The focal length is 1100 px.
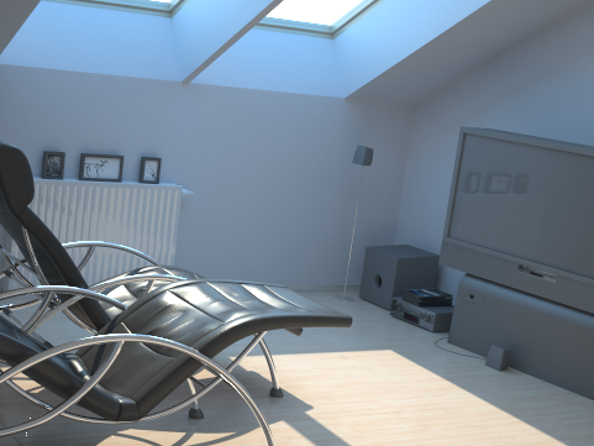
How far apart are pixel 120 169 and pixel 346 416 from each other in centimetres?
269

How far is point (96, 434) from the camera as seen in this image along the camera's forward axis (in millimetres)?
4910

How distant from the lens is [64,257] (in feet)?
16.6

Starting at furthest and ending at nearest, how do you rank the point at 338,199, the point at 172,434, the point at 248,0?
the point at 338,199 → the point at 248,0 → the point at 172,434

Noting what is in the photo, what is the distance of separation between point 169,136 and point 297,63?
3.97 ft

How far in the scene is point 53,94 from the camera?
7.13 meters

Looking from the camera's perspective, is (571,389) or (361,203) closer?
(571,389)

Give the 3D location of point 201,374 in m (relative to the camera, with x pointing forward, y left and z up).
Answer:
(6.02, 0.53, -0.84)

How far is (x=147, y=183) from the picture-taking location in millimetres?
7566

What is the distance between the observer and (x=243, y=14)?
6.92 m

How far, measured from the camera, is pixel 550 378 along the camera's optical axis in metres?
6.80

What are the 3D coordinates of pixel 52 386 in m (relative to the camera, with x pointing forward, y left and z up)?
(4.13, 0.94, -0.62)

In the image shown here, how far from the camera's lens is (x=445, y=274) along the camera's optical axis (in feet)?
27.6

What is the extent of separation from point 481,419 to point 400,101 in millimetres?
3398

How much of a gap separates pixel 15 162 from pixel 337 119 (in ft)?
12.8

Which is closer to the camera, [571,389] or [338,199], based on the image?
[571,389]

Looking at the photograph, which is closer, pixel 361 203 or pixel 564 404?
pixel 564 404

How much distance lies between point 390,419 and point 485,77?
330 cm

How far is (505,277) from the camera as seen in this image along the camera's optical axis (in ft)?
23.5

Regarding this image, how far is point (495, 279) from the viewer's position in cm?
722

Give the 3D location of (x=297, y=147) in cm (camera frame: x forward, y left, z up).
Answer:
(823, 0, 56)

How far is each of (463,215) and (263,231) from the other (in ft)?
5.16

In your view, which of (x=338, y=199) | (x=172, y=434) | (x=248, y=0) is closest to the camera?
(x=172, y=434)
